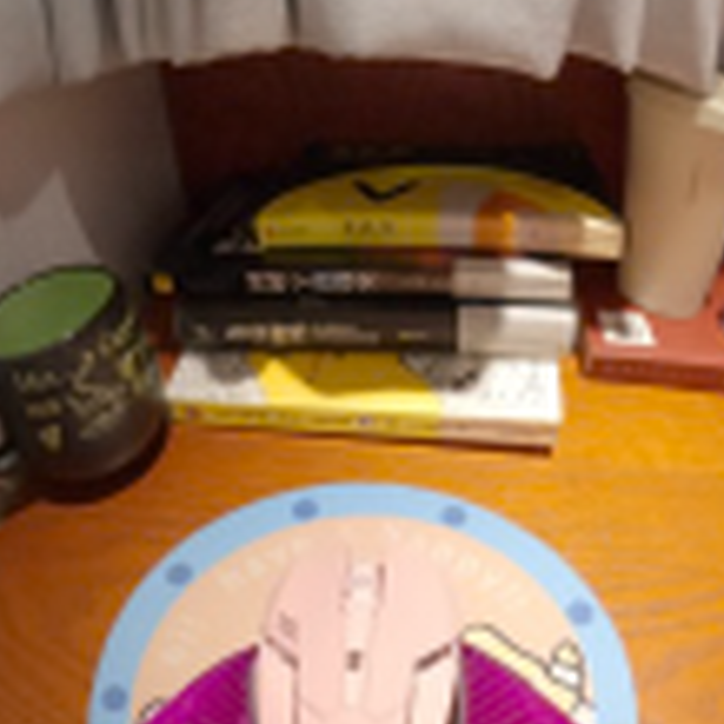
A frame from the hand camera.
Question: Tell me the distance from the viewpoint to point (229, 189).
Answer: It's 42.3 centimetres away.

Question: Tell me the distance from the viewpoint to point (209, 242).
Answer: It's 34.1 centimetres away.

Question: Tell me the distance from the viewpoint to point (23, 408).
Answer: It's 23.3 centimetres away.

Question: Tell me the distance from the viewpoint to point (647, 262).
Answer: It's 32.9 centimetres away.

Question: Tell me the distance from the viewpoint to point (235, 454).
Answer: It's 30.1 centimetres away.

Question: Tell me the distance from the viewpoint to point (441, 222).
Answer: It's 30.4 centimetres away.

